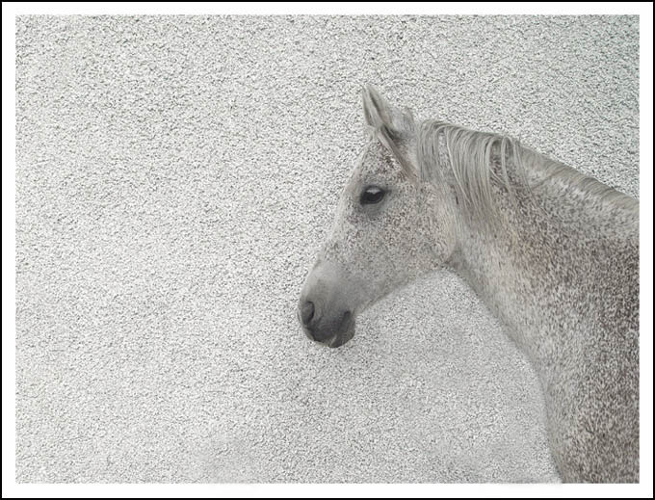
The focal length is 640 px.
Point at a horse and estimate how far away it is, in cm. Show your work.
Position in the image: (505, 261)
Opposite edges: (363, 151), (638, 388)
Size in pixels = √((638 - 363)² + (388 - 151)²) = 363 px
True size ≈ 90.0 cm
Distance from the camera = focal length × true size / size in pixels = 640 × 90.0 / 363 = 158.7 cm
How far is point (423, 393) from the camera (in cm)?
207.1
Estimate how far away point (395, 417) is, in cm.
207.3
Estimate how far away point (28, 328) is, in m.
2.071
